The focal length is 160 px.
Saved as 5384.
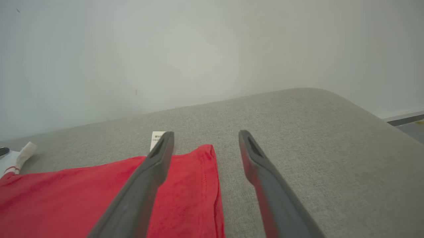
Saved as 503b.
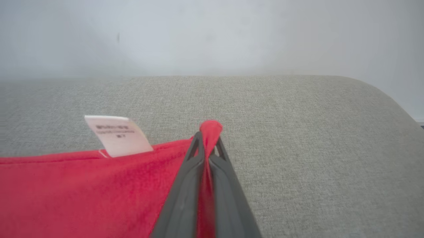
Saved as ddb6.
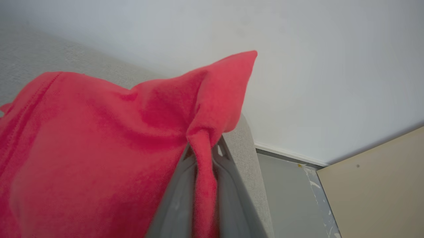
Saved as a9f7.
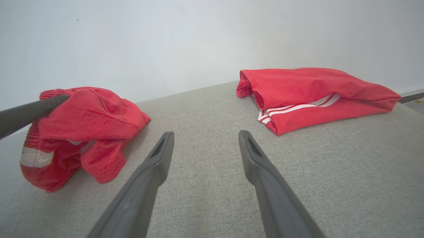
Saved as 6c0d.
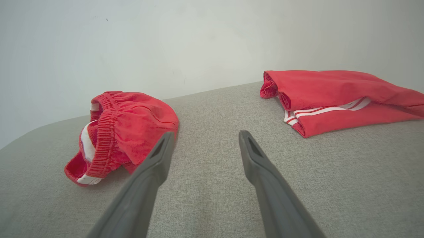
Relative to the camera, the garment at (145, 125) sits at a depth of 20 centimeters.
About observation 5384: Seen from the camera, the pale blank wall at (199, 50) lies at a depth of 42 centimeters.
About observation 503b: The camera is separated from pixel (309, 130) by 16 centimeters.
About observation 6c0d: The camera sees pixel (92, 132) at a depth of 19 centimeters.
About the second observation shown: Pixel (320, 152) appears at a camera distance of 14 centimeters.
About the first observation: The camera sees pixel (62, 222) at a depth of 15 centimeters.
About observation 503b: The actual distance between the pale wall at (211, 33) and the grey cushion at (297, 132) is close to 27 centimeters.
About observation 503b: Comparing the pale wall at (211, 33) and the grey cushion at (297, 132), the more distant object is the pale wall.
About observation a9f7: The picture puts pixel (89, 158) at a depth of 19 centimeters.
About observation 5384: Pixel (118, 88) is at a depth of 45 centimeters.
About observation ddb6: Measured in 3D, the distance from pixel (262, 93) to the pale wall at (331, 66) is 19 centimeters.
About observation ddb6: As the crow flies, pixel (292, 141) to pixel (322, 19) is 46 centimeters.
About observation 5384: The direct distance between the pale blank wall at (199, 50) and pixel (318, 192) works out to 40 centimeters.
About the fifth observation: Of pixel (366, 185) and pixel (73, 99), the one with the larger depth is pixel (73, 99).
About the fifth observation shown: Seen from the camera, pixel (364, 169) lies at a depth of 17 centimeters.
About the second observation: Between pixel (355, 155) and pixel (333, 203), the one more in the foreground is pixel (333, 203).
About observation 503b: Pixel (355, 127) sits 16 centimeters from the camera.
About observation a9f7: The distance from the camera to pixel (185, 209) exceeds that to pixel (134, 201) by 11 centimeters.
